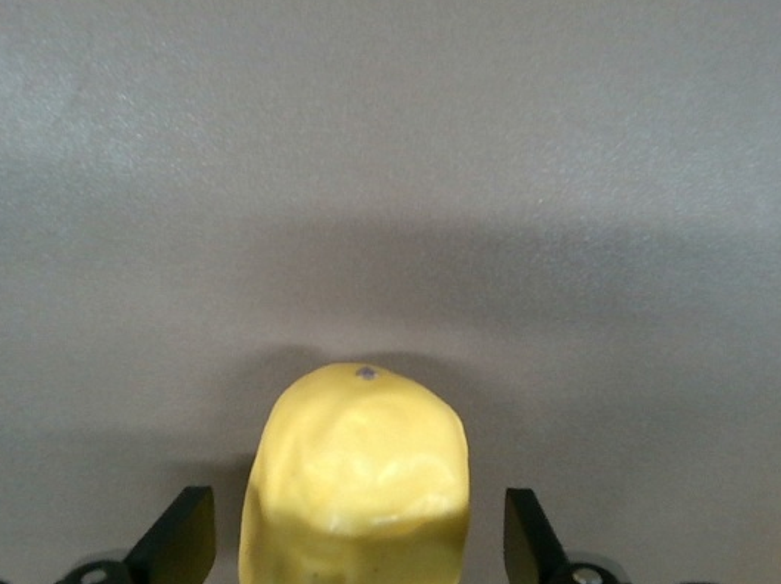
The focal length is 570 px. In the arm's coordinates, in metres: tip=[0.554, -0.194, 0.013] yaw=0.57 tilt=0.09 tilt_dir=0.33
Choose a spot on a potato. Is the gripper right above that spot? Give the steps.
Potato: at (356, 508)
Where the gripper would land: (359, 532)
Error right in the picture ≈ -0.001 m
Error up in the picture ≈ 0.024 m
Picture right, in the arm's axes = (cos(yaw), sin(yaw)) = (cos(0.57), sin(0.57)) = (0.842, 0.540)
Picture up, in the arm's axes = (-sin(yaw), cos(yaw)) = (-0.540, 0.842)
Move = error right × picture right + error up × picture up = -0.001 × (0.842, 0.540) + 0.024 × (-0.540, 0.842) = (-0.014, 0.020) m
Target = tip + move = (0.554, -0.194) + (-0.014, 0.020) = (0.540, -0.174) m
Length of the move = √((-0.014)² + 0.020²) = 0.024 m
Lined up (within 0.02 m)? 0.024 ≥ 0.02, so no
